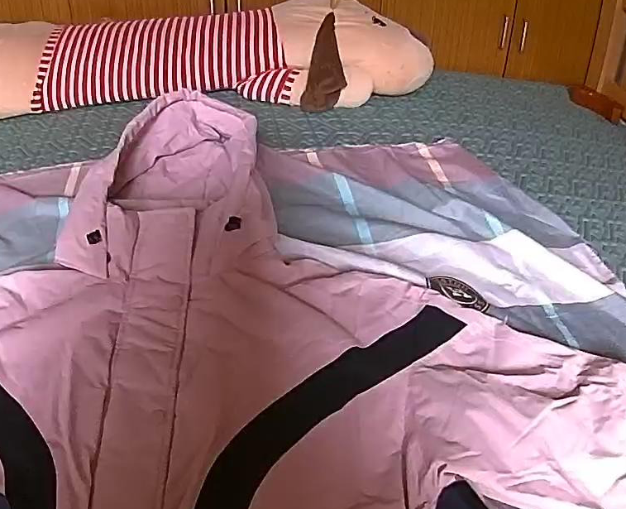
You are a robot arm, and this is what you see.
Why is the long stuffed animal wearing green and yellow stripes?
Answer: Its stripes are red and white.
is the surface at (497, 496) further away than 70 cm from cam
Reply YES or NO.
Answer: NO
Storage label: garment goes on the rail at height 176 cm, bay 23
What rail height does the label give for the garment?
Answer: 176 cm
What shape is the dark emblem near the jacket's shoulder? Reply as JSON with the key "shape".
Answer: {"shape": "round"}
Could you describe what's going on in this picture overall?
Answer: A pink hooded jacket with black bands is laid out on a plaid cloth over a textured green bed cover. Behind it lies a long stuffed animal in a striped outfit, with wooden cabinet doors in the background.
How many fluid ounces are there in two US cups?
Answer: Two US cups equal 16 US fluid ounces.
